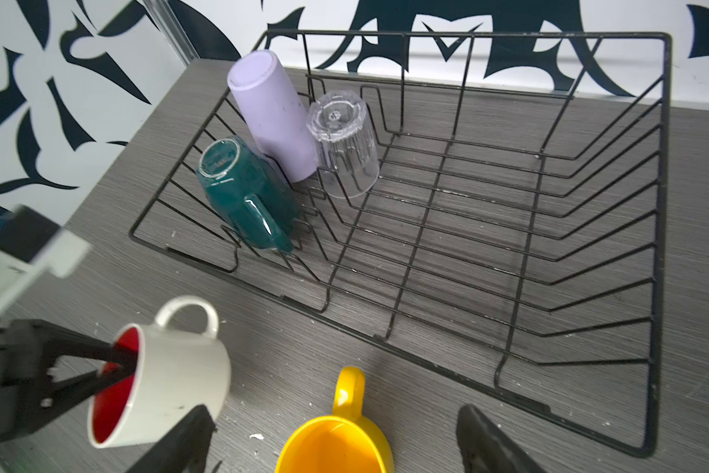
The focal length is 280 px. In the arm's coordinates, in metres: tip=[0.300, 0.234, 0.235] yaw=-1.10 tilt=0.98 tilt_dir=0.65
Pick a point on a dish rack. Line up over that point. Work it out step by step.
Dish rack: at (661, 220)
Spot straight below the gripper: (388, 416)
Offset right in the image ≈ 0.202 m
Offset up in the image ≈ 0.107 m
Image right, in the arm's axes = (cos(yaw), sin(yaw)) = (cos(-1.10), sin(-1.10)) = (0.454, -0.891)
Image up, in the arm's axes = (-sin(yaw), cos(yaw)) = (0.891, 0.454)
Move = offset right · image right + offset up · image up = 0.202 · (0.454, -0.891) + 0.107 · (0.891, 0.454) = (0.187, -0.131) m
Target = tip + move = (0.300, 0.234) + (0.187, -0.131) = (0.487, 0.103) m
Length of the move = √(0.187² + (-0.131)²) = 0.228 m
Lined up before moving (within 0.02 m)? 0.228 ≥ 0.02, so no
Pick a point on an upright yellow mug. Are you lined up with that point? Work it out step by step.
Upright yellow mug: at (333, 466)
Spot straight below the gripper: (388, 416)
Offset right in the image ≈ -0.055 m
Offset up in the image ≈ -0.038 m
Image right, in the arm's axes = (cos(yaw), sin(yaw)) = (cos(-1.10), sin(-1.10)) = (0.454, -0.891)
Image up, in the arm's axes = (-sin(yaw), cos(yaw)) = (0.891, 0.454)
Move = offset right · image right + offset up · image up = -0.055 · (0.454, -0.891) + (-0.038) · (0.891, 0.454) = (-0.059, 0.032) m
Target = tip + move = (0.300, 0.234) + (-0.059, 0.032) = (0.241, 0.266) m
Length of the move = √((-0.059)² + 0.032²) = 0.067 m
Lined up (within 0.02 m)? 0.067 ≥ 0.02, so no
